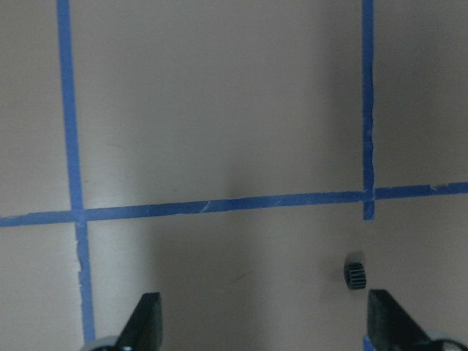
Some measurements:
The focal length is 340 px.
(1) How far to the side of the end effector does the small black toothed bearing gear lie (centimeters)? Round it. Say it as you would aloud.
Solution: Right: nine centimetres.
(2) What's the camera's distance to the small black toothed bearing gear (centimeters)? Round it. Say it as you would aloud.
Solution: Twenty-nine centimetres.
